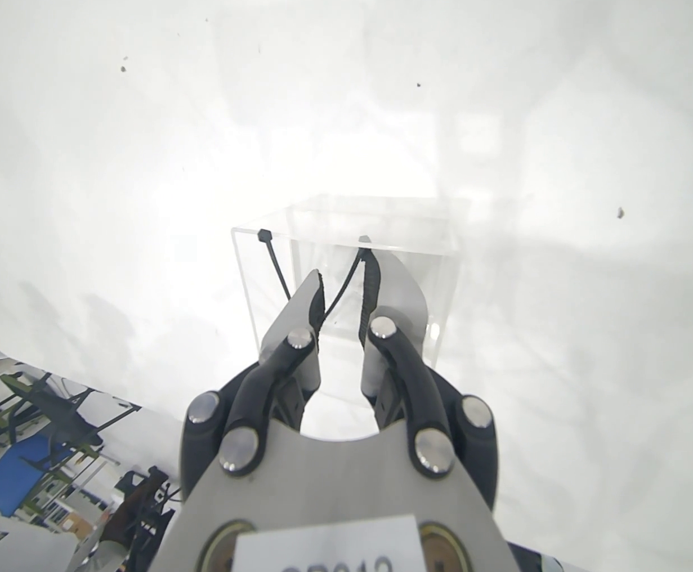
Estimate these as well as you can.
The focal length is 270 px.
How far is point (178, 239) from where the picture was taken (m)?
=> 0.180 metres
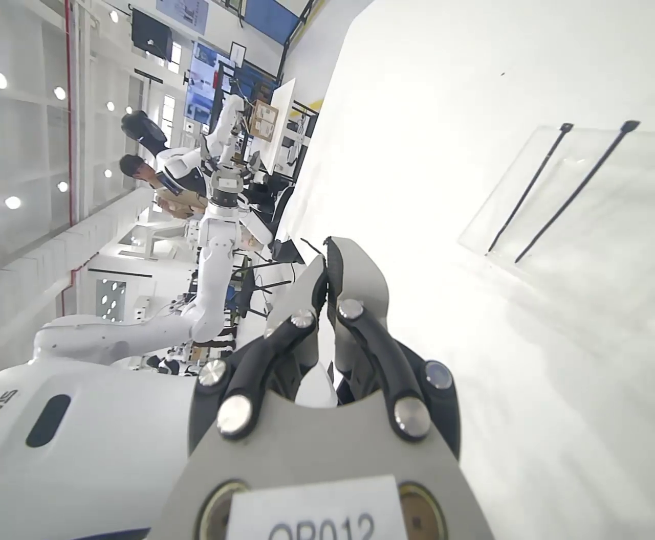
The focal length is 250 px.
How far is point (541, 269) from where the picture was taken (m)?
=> 0.174 metres
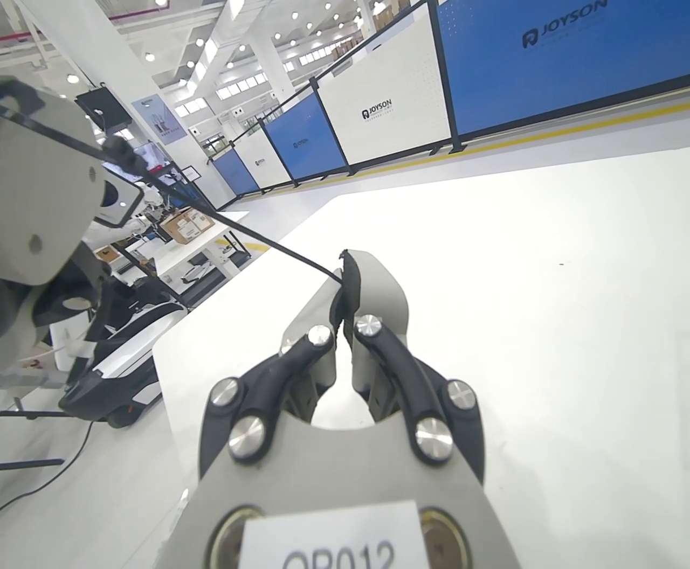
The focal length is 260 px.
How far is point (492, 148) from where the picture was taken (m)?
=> 1.831 metres
